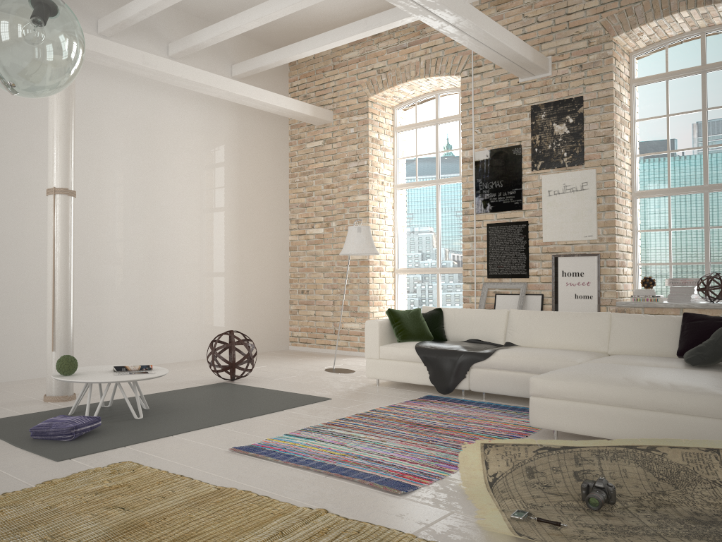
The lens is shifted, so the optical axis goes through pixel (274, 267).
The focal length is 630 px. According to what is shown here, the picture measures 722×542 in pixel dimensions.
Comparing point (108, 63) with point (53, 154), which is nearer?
point (53, 154)

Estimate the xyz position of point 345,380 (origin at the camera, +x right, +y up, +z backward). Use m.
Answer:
(0.76, -1.22, -6.79)

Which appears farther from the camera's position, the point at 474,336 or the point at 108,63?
the point at 108,63

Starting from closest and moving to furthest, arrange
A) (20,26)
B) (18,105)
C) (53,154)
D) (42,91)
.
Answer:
1. (20,26)
2. (42,91)
3. (53,154)
4. (18,105)

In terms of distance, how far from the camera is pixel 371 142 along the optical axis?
9.14 m

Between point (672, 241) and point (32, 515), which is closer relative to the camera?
point (32, 515)

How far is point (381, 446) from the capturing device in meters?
4.04

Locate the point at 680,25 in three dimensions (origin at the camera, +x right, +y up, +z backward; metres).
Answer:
(4.35, 2.60, -6.74)

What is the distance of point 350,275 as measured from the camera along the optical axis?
9260mm

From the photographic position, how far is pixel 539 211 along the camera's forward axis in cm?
737

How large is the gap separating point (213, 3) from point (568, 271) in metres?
5.61

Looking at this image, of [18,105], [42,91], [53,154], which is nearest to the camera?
[42,91]

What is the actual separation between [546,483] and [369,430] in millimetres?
1472

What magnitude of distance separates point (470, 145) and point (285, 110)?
2.58 metres

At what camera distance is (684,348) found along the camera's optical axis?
199 inches

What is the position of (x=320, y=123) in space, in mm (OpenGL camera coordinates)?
(706, 2201, -9624)

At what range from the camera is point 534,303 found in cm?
735

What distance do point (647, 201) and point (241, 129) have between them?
17.7 feet

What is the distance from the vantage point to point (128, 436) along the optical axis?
4290 mm

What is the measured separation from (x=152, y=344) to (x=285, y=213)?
319cm

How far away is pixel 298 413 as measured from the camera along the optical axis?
5076mm

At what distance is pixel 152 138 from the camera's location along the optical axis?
8218 millimetres

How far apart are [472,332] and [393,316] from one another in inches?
32.4
